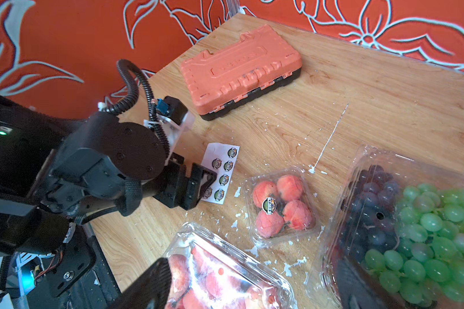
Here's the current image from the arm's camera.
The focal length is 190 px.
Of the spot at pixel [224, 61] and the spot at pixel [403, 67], the spot at pixel [403, 67] is lower.
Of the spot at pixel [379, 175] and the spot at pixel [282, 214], the spot at pixel [379, 175] is higher.
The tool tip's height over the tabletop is 8.5 inches.
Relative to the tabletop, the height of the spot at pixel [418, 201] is 3.1 inches.
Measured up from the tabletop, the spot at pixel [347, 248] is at 2.2 inches.
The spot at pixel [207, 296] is 2.4 inches above the tabletop.
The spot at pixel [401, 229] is 2.4 inches above the tabletop.
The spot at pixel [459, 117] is 0.0 inches above the tabletop.
